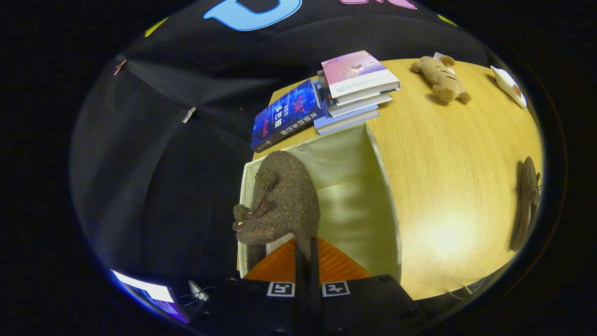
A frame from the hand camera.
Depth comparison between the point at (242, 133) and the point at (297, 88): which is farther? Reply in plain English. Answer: The point at (242, 133), it's more distant.
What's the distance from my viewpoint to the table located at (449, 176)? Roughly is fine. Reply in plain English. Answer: The camera is 21cm from the table located at (449, 176).
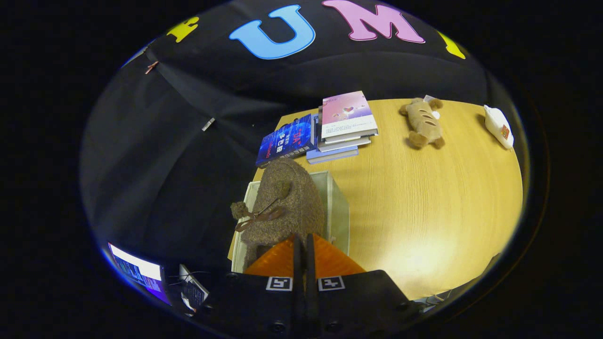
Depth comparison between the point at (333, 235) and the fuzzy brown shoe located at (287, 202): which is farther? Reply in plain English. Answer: The point at (333, 235), it's more distant.
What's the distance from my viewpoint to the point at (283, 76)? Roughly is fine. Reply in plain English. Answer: The camera is 57cm from the point at (283, 76).
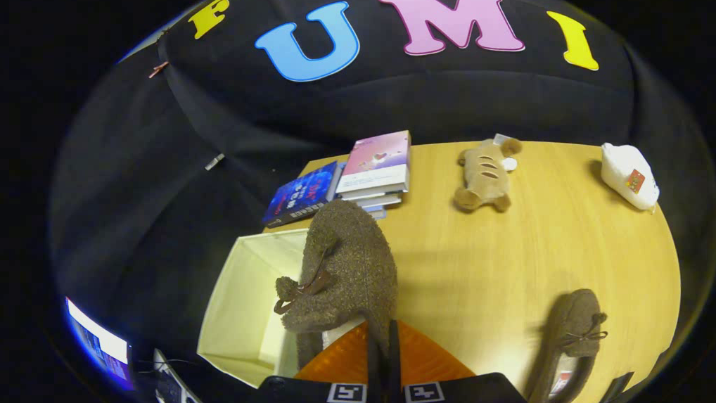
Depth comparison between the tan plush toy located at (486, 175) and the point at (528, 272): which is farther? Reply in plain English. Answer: The tan plush toy located at (486, 175), it's more distant.
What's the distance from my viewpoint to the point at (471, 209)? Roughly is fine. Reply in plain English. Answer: The camera is 45cm from the point at (471, 209).
